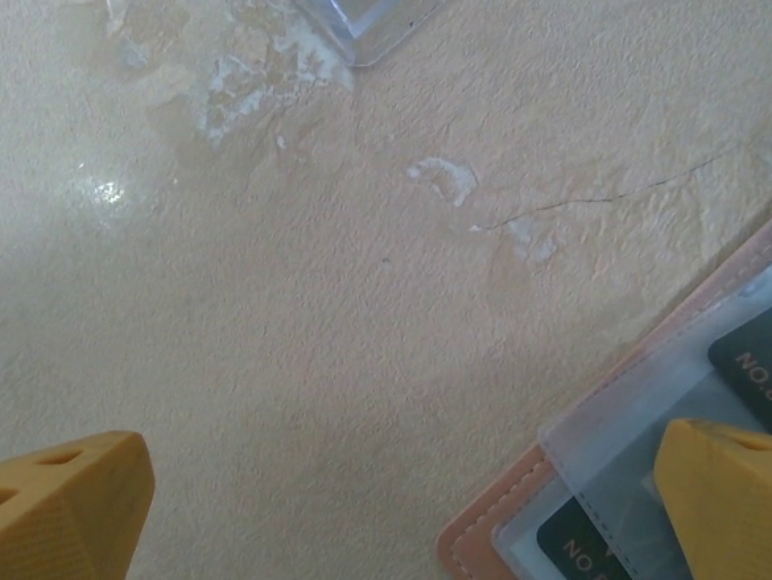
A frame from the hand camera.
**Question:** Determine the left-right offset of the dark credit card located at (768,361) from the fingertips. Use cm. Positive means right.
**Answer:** +6.5

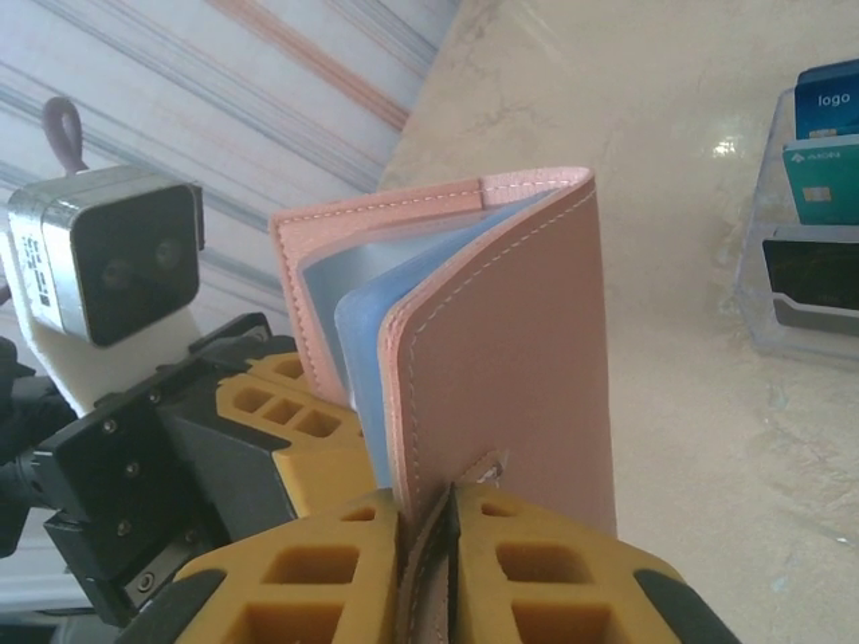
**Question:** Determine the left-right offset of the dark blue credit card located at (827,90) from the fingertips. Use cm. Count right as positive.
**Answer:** +17.7

